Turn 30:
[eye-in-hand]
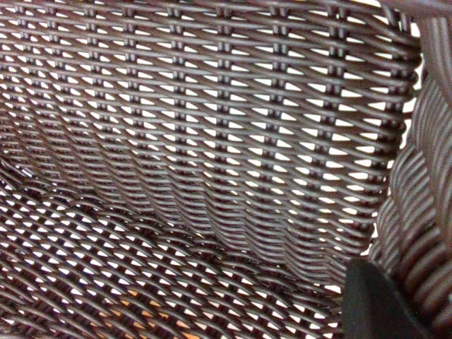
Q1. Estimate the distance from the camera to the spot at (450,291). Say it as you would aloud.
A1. Ten centimetres.

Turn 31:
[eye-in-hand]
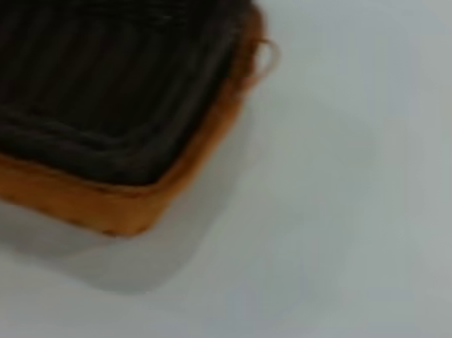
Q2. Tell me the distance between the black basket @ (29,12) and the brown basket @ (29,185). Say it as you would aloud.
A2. Nineteen centimetres.

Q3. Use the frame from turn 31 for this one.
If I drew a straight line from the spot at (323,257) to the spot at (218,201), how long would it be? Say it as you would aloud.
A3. Eight centimetres.

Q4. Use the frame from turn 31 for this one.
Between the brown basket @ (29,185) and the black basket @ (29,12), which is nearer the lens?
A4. The brown basket.

